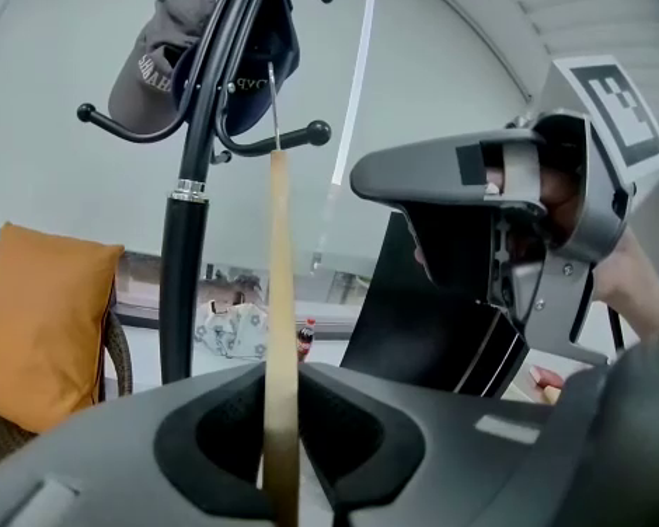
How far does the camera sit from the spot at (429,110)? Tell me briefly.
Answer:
The spot at (429,110) is at a depth of 0.858 m.
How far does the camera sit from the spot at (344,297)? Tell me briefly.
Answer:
The spot at (344,297) is at a depth of 1.267 m.
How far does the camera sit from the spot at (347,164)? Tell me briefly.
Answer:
The spot at (347,164) is at a depth of 0.747 m.
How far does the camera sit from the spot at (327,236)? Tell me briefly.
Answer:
The spot at (327,236) is at a depth of 0.790 m.
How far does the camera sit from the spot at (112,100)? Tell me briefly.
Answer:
The spot at (112,100) is at a depth of 0.159 m.
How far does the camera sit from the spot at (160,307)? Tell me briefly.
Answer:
The spot at (160,307) is at a depth of 0.210 m.
